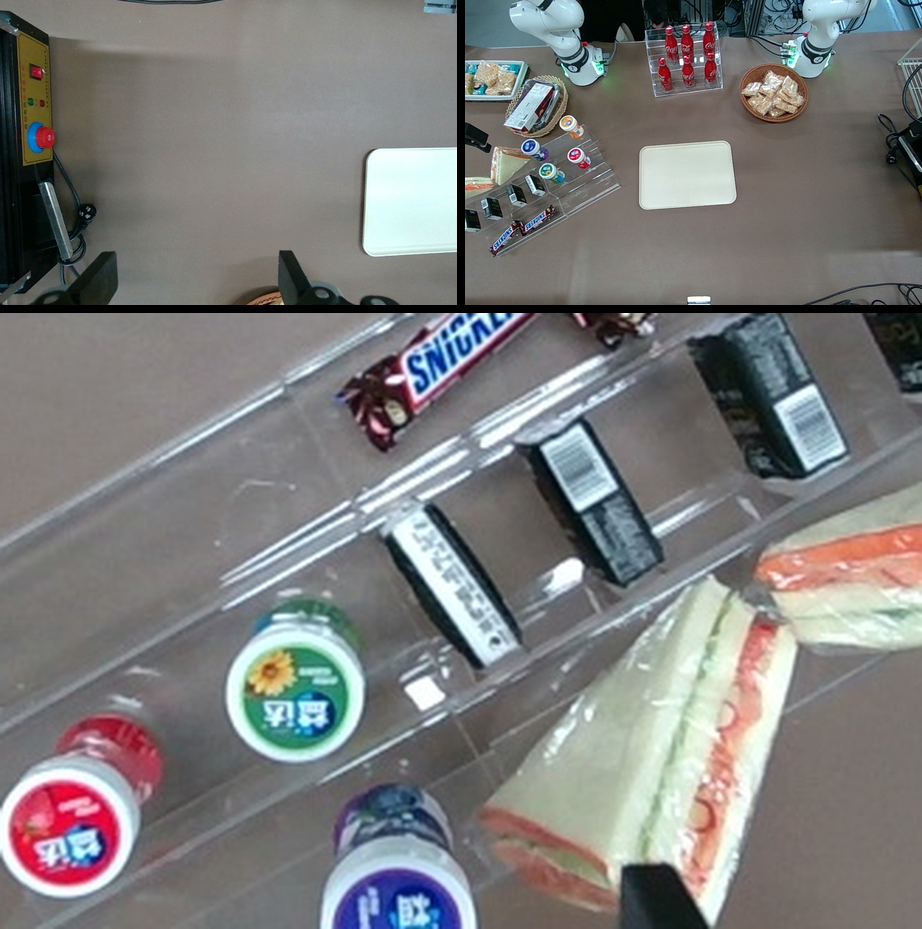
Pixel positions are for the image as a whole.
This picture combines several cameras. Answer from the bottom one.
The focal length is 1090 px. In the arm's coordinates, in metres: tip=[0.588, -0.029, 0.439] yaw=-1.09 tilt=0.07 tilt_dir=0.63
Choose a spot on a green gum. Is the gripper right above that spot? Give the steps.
Green gum: at (293, 688)
Where the gripper would land: (376, 550)
Gap right in the picture ~ -0.032 m
Gap up in the picture ~ -0.039 m
Picture right, in the arm's axes = (cos(yaw), sin(yaw)) = (cos(-1.09), sin(-1.09)) = (0.462, -0.887)
Picture up, in the arm's axes = (-sin(yaw), cos(yaw)) = (0.887, 0.462)
Move = gap right * picture right + gap up * picture up = -0.032 * (0.462, -0.887) + (-0.039) * (0.887, 0.462) = (-0.049, 0.010) m
Target = tip + move = (0.588, -0.029) + (-0.049, 0.010) = (0.539, -0.019) m
Length of the move = sqrt((-0.049)**2 + 0.010**2) = 0.050 m
Lined up (within 0.02 m)? 0.050 >= 0.02, so no
